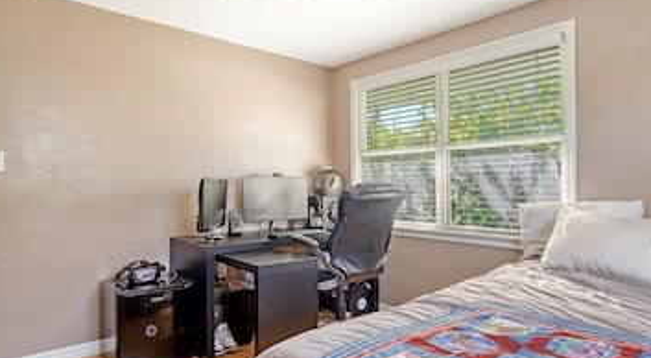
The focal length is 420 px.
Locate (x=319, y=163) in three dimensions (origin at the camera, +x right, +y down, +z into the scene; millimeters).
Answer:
(-25, -153, 4090)

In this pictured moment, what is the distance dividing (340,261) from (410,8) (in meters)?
1.70

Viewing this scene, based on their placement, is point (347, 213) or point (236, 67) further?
point (236, 67)

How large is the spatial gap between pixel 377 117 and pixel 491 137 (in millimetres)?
1166

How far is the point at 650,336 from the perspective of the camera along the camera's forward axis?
3.73 feet

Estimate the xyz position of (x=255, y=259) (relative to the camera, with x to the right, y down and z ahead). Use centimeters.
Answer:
(-41, 50, 268)

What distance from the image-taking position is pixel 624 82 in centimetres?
216

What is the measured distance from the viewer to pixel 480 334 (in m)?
1.15

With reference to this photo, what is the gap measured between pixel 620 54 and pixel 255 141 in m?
2.66

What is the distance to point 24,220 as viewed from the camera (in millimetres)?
2702

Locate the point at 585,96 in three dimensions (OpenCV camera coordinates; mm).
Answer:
(1515, -476, 2324)

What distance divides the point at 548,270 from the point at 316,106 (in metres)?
2.69

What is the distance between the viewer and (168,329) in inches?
105

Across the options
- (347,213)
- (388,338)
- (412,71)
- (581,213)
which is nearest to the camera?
(388,338)

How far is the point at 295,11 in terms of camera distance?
2.87 m

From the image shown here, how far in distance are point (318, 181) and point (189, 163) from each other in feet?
3.70

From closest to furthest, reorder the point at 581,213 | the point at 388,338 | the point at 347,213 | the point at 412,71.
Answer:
the point at 388,338 < the point at 581,213 < the point at 347,213 < the point at 412,71

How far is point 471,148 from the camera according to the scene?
9.86 ft

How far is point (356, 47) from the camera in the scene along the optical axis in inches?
140

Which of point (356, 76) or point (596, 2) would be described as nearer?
point (596, 2)

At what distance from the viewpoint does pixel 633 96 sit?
2.13 meters

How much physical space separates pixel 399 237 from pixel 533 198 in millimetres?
1179
